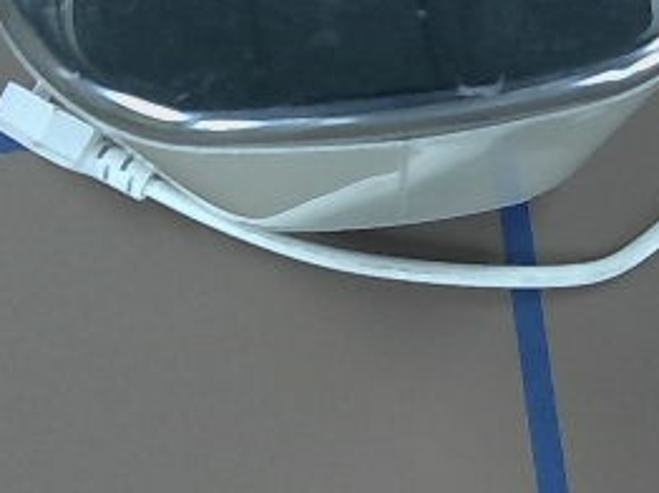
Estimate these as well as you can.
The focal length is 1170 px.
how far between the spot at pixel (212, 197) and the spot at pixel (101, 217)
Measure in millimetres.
86 mm
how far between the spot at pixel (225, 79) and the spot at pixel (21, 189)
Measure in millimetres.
205 mm
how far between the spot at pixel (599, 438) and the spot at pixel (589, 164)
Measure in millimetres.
92 mm
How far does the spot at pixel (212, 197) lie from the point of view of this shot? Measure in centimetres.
32.5 cm
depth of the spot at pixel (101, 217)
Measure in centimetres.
39.9 cm
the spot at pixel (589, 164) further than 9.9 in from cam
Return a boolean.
True
